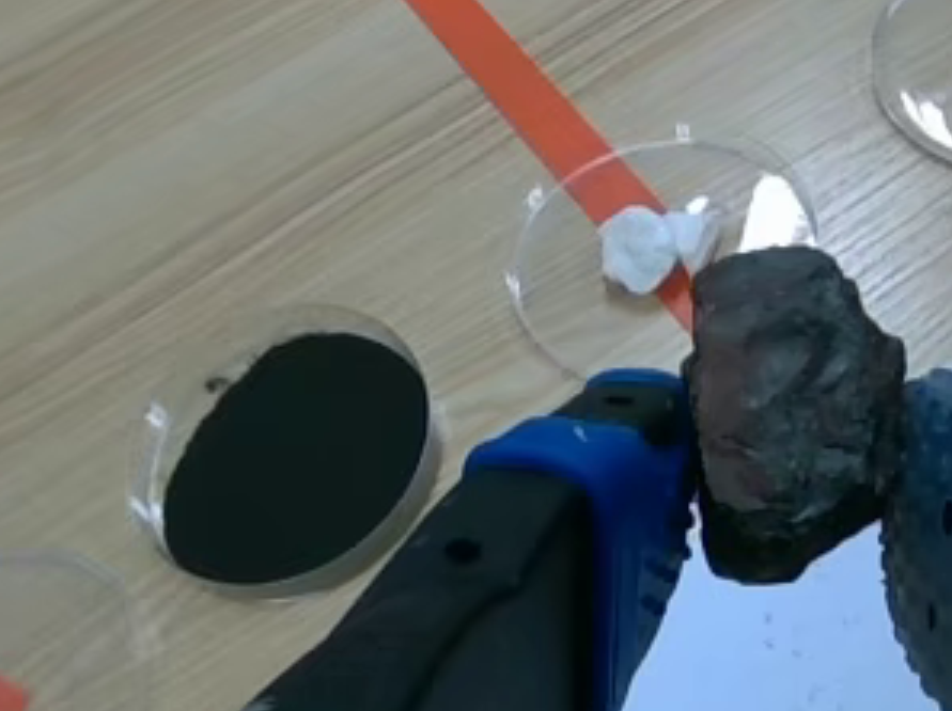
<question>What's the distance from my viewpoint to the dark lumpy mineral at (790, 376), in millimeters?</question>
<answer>Around 135 millimeters.</answer>
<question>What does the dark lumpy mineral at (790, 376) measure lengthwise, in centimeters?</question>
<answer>Around 3.5 centimeters.</answer>
